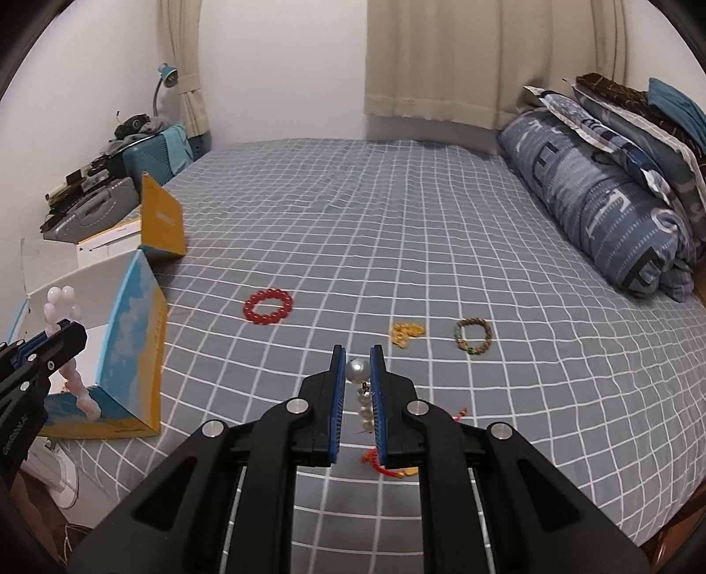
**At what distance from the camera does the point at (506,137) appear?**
Roughly 870 millimetres from the viewpoint.

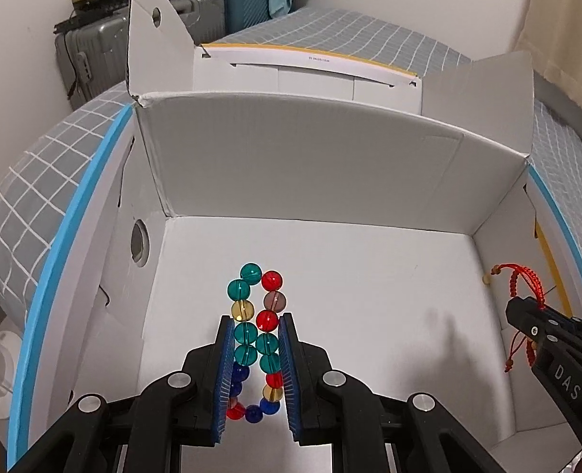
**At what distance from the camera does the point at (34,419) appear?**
Roughly 57 millimetres from the viewpoint.

